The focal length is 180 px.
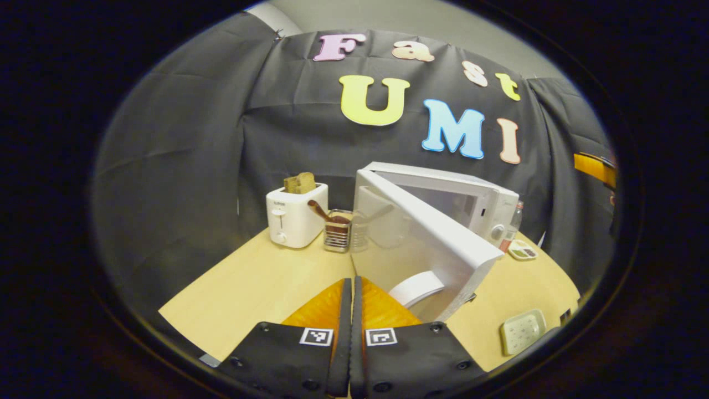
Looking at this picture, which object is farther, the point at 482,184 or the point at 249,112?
the point at 249,112

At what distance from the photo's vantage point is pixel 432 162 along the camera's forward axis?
0.814 meters

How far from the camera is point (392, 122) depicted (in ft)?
2.515

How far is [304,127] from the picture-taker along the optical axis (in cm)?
77.4

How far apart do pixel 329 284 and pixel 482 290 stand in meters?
0.406

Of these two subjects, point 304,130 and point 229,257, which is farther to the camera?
point 304,130

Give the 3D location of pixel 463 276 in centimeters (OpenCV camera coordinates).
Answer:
(7.2, 5.6, 9.3)

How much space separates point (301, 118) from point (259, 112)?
0.857 feet

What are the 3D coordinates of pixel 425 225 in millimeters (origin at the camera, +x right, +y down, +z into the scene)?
(61, 23, 146)

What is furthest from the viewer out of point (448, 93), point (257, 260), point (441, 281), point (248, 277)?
point (448, 93)

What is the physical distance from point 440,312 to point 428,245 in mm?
69

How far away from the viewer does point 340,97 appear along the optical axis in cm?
73.1

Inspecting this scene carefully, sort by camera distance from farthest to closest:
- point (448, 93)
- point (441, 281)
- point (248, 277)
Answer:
point (448, 93)
point (248, 277)
point (441, 281)

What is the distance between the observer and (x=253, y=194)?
86.8 centimetres

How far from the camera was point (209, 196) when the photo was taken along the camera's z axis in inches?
23.40

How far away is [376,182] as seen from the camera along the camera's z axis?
0.290 m

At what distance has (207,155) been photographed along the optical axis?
0.552 m

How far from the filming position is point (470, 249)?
0.324 ft

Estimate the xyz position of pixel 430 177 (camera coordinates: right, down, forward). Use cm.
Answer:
(17.2, -6.7, 38.0)

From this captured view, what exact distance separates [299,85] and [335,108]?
27.3 centimetres

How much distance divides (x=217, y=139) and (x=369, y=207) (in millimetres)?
801

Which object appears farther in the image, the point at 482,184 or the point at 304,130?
the point at 304,130

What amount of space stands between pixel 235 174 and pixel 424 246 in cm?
93.6
